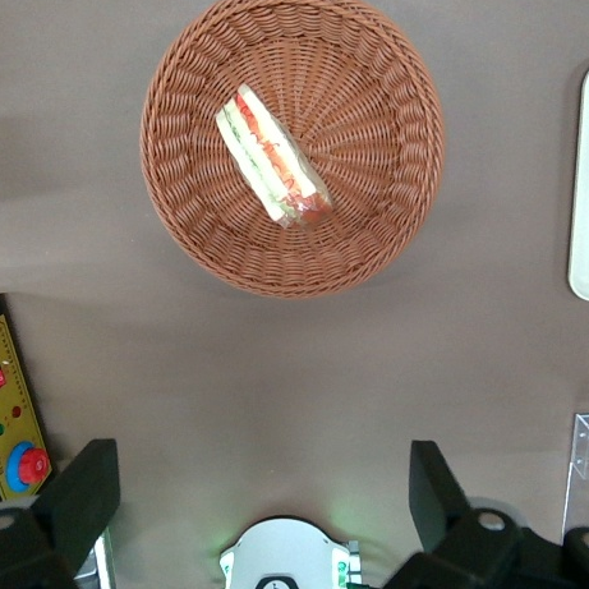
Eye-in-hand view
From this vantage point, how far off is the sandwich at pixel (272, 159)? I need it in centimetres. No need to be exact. ~44cm
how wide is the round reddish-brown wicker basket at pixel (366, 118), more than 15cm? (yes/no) yes
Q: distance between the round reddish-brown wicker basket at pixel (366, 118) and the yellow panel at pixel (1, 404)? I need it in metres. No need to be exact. ~0.52m
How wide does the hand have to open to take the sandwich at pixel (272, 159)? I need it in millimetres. ~53mm
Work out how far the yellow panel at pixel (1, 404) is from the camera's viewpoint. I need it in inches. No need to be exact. ~22in
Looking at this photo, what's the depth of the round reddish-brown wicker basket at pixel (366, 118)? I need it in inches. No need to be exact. ~20in
